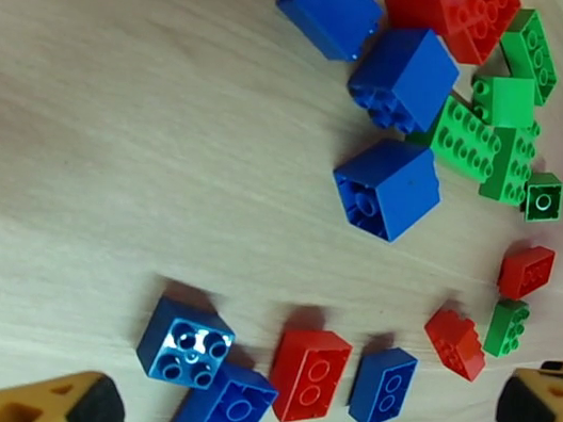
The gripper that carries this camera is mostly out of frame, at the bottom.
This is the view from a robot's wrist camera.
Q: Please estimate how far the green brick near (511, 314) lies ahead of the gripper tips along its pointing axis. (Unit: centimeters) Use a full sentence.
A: The green brick near (511, 314) lies ahead of the gripper tips, along the gripper axis, by 19.4 cm.
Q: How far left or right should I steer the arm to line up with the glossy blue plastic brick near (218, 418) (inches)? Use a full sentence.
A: To be in line with the glossy blue plastic brick near (218, 418), the fingertips should slide 1.7 in left.
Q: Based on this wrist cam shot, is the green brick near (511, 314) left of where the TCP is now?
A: no
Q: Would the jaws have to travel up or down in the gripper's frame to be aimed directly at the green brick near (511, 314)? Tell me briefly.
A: The gripper should go down.
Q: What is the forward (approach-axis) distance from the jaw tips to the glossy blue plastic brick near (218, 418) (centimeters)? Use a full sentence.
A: Moving straight along its axis, the tool tip reaches the level of the glossy blue plastic brick near (218, 418) after 6.0 cm.
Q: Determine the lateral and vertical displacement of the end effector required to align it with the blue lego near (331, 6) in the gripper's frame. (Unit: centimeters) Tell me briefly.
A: You'd move 0.9 cm right and 6.9 cm up.
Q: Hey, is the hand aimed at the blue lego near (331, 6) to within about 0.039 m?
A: no
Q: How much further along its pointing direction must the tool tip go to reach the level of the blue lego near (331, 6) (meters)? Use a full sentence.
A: For the fingertips to be even with the blue lego near (331, 6), the arm must advance 0.134 m.
